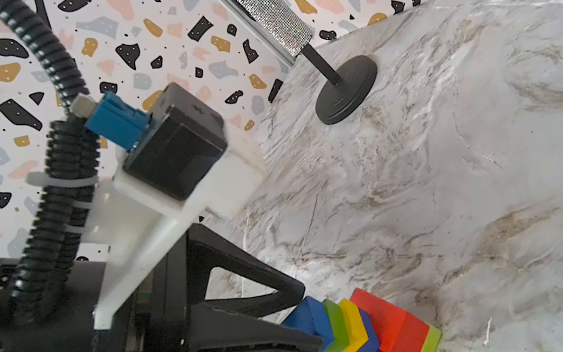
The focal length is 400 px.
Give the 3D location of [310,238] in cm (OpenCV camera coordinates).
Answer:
(3.9, 7.0, 48.4)

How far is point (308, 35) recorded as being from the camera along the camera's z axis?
504mm

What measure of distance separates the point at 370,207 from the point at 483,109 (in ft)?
0.489

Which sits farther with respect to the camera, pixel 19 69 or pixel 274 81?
pixel 274 81

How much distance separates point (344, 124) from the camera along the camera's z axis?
56.8 centimetres

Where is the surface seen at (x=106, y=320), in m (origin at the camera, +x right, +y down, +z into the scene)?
(-0.068, 0.056, 0.183)

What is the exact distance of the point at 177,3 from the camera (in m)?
0.852

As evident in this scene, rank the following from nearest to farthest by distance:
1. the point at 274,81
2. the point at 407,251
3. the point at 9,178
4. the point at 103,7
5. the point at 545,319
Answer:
the point at 545,319 < the point at 407,251 < the point at 9,178 < the point at 103,7 < the point at 274,81

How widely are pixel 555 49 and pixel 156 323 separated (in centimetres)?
36.9

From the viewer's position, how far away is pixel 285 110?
0.780 metres

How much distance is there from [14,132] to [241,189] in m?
0.711

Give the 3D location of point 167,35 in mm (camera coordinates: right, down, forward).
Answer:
(-205, -250, 847)

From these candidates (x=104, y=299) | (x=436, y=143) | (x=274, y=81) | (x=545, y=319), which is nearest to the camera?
(x=104, y=299)

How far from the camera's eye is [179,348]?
0.182 m

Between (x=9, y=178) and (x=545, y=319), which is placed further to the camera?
(x=9, y=178)

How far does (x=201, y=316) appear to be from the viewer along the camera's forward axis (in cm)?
18.9

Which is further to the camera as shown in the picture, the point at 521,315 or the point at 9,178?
the point at 9,178

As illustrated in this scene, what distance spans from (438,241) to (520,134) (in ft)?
0.362

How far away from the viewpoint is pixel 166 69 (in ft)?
2.777

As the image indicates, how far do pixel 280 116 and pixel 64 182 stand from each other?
0.629 metres

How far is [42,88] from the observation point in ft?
2.522

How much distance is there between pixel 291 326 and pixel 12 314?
0.128m

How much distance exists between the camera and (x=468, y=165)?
33.7 cm
